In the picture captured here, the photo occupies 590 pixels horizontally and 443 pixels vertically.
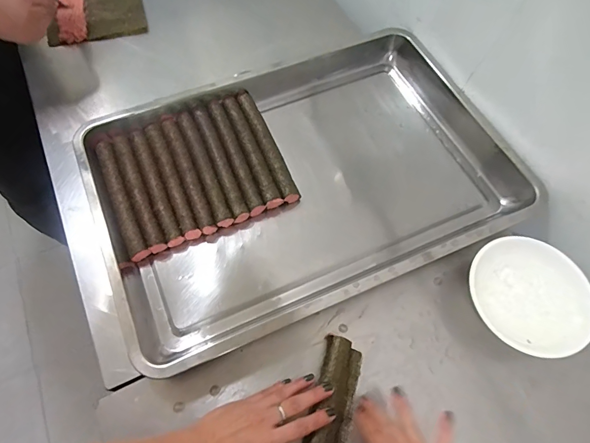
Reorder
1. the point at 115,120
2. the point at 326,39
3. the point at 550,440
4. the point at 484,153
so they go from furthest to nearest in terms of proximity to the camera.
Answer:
1. the point at 326,39
2. the point at 484,153
3. the point at 115,120
4. the point at 550,440

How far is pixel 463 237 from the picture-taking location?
1.657 ft

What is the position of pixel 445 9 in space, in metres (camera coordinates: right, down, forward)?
(0.235, -0.334, 0.612)

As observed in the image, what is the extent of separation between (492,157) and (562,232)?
13.9 centimetres

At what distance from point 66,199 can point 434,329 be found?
0.545 m

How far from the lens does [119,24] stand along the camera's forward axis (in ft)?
2.187

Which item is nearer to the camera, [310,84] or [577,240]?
[577,240]

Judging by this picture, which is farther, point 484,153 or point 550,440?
point 484,153

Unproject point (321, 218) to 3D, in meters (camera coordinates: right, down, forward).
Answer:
(0.037, -0.004, 0.553)

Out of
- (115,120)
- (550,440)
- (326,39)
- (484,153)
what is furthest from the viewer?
(326,39)

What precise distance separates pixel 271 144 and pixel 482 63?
0.335 m

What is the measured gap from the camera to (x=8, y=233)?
122.4 centimetres

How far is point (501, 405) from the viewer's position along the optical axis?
47.6cm

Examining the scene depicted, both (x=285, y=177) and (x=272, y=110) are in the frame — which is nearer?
(x=285, y=177)

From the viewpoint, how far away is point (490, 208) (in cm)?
58.2

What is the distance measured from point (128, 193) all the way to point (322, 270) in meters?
0.293

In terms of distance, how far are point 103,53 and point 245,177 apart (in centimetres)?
39.0

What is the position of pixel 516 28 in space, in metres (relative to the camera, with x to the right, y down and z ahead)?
(0.303, -0.266, 0.546)

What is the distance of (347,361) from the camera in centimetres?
45.8

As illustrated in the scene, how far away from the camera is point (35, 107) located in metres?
0.585

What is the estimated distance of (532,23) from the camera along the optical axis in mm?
530

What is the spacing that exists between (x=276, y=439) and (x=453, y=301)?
0.291m

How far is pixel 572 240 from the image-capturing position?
54.8cm
